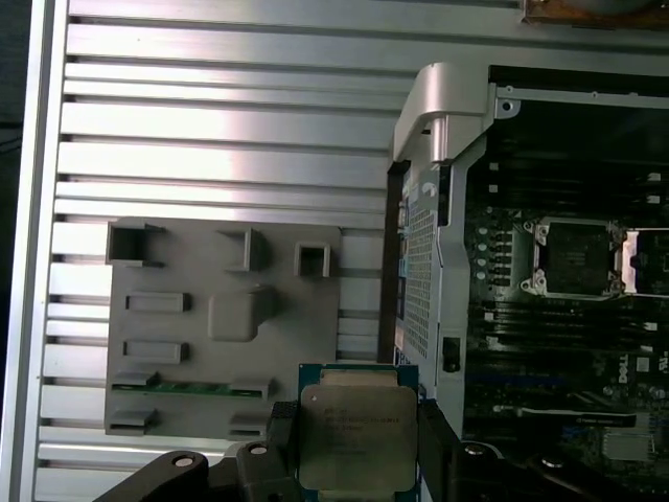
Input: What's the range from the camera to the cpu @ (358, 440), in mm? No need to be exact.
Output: ~149mm
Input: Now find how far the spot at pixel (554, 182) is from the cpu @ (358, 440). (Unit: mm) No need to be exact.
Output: ~336mm
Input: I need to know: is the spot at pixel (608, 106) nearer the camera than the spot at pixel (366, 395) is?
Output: no
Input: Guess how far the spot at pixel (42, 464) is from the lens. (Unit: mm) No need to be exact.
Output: ~398mm
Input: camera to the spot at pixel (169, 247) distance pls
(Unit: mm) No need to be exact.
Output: ~398mm
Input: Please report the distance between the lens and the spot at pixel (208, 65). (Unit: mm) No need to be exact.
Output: ~413mm
